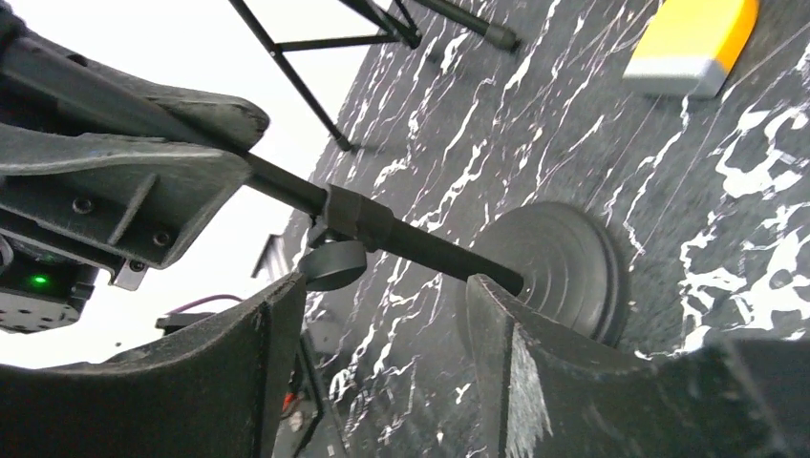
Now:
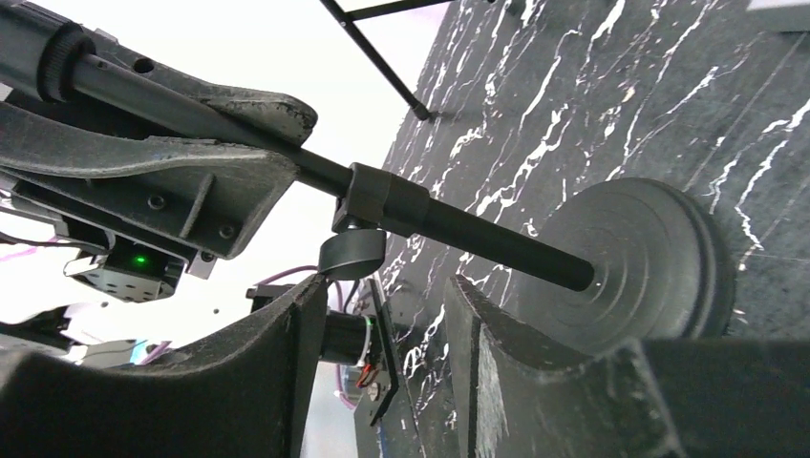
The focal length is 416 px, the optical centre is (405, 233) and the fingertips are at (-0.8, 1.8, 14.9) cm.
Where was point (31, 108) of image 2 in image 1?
out of view
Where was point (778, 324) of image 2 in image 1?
[659, 309]
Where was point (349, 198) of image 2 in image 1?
[327, 214]
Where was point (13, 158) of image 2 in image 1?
out of view
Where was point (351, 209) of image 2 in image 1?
[331, 223]
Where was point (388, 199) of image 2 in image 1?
[360, 216]
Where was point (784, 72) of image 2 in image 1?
[649, 123]
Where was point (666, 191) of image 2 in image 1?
[575, 211]
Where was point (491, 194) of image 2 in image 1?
[418, 218]
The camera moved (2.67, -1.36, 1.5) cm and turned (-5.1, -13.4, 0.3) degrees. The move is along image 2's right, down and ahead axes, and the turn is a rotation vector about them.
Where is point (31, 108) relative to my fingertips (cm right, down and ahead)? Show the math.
Same point in image 1: out of view, so can't triangulate
Depth ≈ 15.3 cm
Right of the camera ≈ -14.0 cm
Down from the camera ≈ -4.7 cm
From the fingertips = (right, down, depth) - fingertips = (-14.0, -4.7, 15.3) - (-0.8, 1.8, 14.9) = (-13.2, -6.5, 0.4) cm
Would closing now pinch that exact spot? no
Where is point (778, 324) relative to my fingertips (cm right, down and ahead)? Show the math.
Same point in image 1: (659, 309)
Lens distortion: small
Corrected for the turn = (659, 309) rotated by (5.1, 13.4, -0.3) degrees = (813, 281)
Shift in y = 281 - 324 = -43 px
Pixels from centre = 281 - 233 = 48 px
Depth = (focal length × move down - pixels from centre × move ahead) / shift = (416 × (-1.36) - 48 × 1.5) / (-43) = (-565.76 - 72) / (-43) = -637.76 / (-43) = 14.8 cm
Right of the camera ≈ 13.5 cm
Down from the camera ≈ 3.3 cm
From the fingertips = (right, down, depth) - fingertips = (13.5, 3.3, 14.8) - (-0.8, 1.8, 14.9) = (14.3, 1.5, -0.1) cm
Would closing now pinch that exact spot? no
